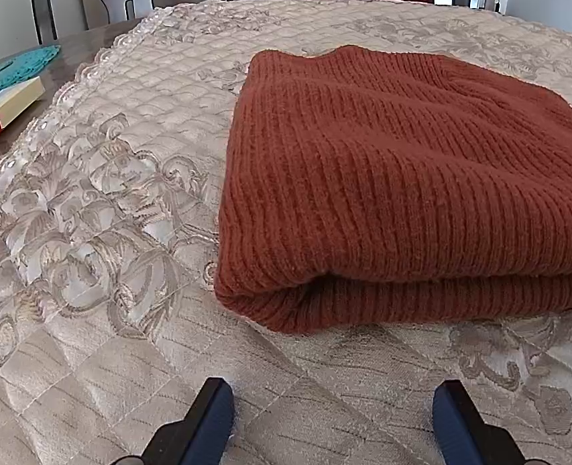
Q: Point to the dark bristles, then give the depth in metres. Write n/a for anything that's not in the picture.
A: n/a
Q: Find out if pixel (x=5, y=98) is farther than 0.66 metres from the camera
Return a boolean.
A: false
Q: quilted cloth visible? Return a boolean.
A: true
